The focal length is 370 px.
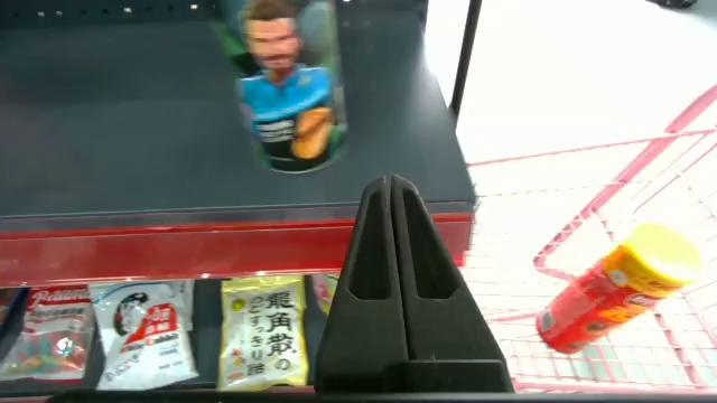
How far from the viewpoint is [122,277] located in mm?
242

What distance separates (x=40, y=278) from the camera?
237 mm

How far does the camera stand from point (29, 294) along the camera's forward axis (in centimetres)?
63.6

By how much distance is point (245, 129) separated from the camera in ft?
0.939

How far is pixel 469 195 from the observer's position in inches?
9.26

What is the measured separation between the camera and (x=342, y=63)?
344mm

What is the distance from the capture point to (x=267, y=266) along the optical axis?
9.38 inches

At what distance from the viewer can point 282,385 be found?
54.4 centimetres

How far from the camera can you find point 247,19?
17.2cm
